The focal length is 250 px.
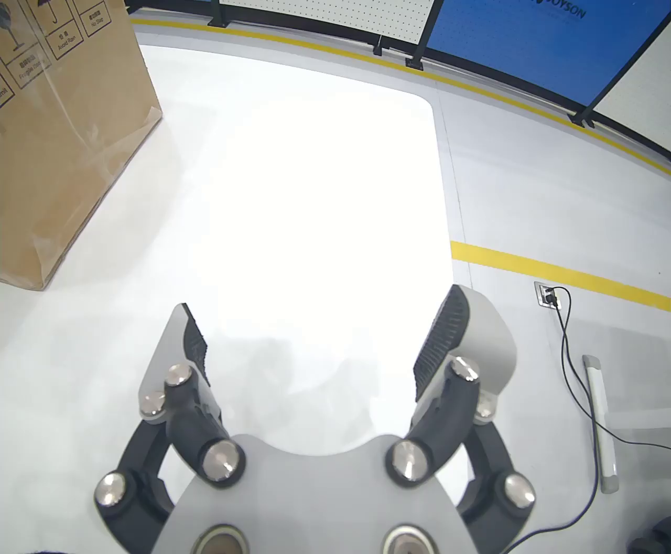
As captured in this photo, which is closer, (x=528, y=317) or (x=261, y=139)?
(x=261, y=139)

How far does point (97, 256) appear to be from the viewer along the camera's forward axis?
20.7 centimetres

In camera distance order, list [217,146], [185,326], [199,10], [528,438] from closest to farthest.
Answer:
[185,326] → [217,146] → [528,438] → [199,10]

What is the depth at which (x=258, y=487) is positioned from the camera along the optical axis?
5.3cm

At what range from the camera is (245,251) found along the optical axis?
22.8 cm

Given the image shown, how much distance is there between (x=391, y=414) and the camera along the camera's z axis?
0.189m

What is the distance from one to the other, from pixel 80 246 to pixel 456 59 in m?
2.493

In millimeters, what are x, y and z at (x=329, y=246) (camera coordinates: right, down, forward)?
(0, -27, 242)

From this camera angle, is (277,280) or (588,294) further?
(588,294)

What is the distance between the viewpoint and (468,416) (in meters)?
0.065

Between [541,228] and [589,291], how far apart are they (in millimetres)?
348

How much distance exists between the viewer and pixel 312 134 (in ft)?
1.008

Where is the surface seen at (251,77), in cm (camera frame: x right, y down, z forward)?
(-10.9, -28.3, 34.5)

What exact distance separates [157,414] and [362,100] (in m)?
0.417

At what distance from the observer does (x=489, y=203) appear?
1.199m

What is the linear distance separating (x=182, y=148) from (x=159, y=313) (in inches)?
7.40

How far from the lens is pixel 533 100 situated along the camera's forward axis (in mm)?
1768

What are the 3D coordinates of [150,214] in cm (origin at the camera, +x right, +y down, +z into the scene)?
(-16.5, -5.8, 23.1)

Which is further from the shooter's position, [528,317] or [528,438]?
[528,317]

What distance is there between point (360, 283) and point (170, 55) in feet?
1.467

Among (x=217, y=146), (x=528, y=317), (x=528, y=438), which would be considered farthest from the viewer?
(x=528, y=317)

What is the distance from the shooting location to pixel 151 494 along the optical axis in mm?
63

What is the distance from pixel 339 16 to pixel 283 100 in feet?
6.937
